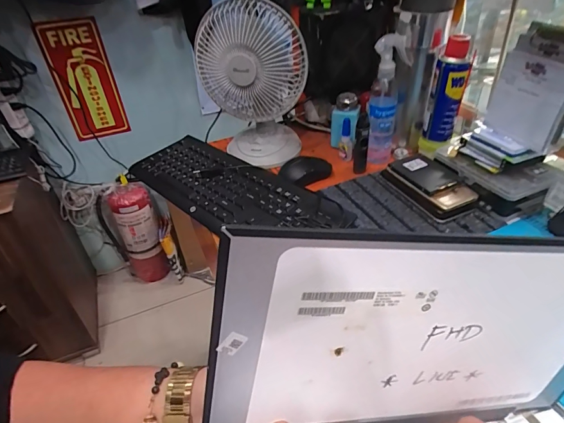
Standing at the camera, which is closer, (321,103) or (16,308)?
(321,103)

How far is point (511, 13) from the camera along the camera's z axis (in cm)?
50.0

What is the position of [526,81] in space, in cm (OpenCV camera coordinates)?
(32.7, -17.4, 48.8)

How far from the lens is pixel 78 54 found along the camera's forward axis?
1286 mm

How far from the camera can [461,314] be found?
0.233 metres

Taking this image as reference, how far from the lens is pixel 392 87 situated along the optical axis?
23.99 inches

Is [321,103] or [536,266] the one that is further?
[321,103]

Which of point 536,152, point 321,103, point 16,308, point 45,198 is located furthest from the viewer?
point 45,198

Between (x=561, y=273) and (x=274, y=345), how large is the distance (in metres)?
0.184

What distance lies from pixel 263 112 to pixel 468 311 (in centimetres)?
54.1

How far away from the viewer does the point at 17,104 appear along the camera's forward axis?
3.944 feet

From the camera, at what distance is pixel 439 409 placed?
0.290 m

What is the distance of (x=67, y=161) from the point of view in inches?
52.40

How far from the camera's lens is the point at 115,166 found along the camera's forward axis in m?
1.456

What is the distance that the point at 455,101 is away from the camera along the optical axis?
1.912ft

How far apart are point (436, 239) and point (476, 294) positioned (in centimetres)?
6.1

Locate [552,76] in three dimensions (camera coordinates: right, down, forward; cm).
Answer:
(33.9, -17.0, 45.9)

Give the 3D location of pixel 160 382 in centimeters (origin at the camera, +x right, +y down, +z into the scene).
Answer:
(-9.6, 13.5, 28.9)

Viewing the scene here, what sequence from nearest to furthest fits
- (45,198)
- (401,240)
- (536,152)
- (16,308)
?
(401,240), (536,152), (16,308), (45,198)

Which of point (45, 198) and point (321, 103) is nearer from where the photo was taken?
point (321, 103)

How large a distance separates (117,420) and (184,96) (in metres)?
1.259

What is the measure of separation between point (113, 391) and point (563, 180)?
60.5 cm

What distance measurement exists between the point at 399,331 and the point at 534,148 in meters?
0.415
